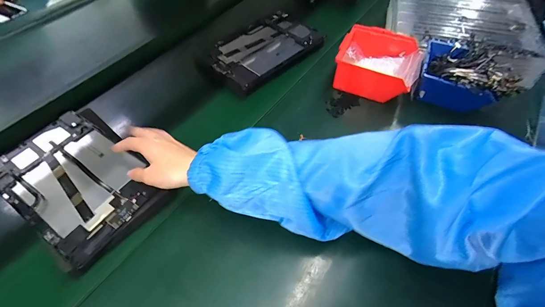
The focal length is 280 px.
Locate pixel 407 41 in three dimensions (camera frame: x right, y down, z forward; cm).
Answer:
(24.3, -20.1, 51.2)

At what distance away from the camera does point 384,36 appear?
0.524 metres

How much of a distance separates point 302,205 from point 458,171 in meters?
0.148

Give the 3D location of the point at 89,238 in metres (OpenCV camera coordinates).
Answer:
(-0.229, 0.106, 0.355)

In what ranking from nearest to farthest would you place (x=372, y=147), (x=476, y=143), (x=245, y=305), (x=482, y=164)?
(x=482, y=164) → (x=476, y=143) → (x=372, y=147) → (x=245, y=305)

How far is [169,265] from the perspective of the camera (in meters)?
0.362

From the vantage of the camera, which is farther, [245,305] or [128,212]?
[128,212]

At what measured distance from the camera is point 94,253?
0.349m

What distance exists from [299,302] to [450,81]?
40.1cm

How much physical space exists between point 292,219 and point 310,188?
0.041 metres

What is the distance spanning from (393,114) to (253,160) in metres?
0.312

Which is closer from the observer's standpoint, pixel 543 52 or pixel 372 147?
pixel 372 147

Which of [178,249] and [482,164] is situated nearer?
[482,164]

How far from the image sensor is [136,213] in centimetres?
37.6

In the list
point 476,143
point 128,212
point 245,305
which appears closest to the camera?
point 476,143

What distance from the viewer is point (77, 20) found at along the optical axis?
105.3 centimetres

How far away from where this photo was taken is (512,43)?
49.5 centimetres

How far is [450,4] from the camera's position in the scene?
22.95 inches

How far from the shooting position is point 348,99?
0.522 m

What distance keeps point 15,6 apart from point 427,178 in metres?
0.950

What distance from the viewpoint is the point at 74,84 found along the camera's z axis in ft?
3.853

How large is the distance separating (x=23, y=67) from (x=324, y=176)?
126.0 centimetres

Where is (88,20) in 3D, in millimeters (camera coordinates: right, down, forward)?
(-692, -499, 1069)
